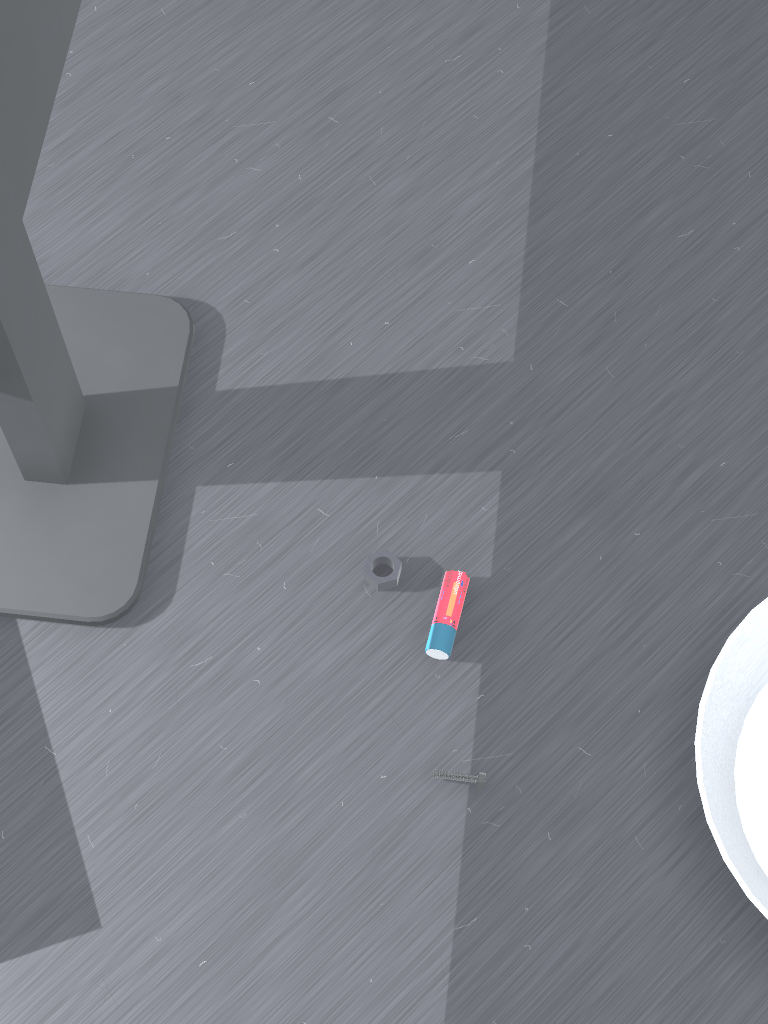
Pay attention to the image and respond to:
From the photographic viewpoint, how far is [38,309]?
2.877 ft

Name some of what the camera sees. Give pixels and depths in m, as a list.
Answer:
- battery (447, 614): 0.924 m

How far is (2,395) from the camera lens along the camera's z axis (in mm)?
883

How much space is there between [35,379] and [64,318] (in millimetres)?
145

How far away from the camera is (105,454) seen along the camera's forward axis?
978 mm

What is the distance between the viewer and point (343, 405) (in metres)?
1.002

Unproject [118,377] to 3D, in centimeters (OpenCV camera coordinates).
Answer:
(-15.9, -8.1, 100.2)

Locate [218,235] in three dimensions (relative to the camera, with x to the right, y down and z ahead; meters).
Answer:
(-0.105, -0.175, 1.060)

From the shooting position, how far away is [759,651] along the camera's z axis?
0.900m

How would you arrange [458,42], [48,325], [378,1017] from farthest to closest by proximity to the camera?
1. [458,42]
2. [48,325]
3. [378,1017]

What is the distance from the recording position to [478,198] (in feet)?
3.508

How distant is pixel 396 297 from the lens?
1036 mm

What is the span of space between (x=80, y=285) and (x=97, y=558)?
0.641 ft

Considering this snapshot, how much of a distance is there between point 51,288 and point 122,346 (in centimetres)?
6.3

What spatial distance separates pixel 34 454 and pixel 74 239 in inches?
7.28

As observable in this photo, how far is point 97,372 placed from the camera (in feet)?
3.292

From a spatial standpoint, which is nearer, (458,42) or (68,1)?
(68,1)

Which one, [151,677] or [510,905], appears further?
[151,677]
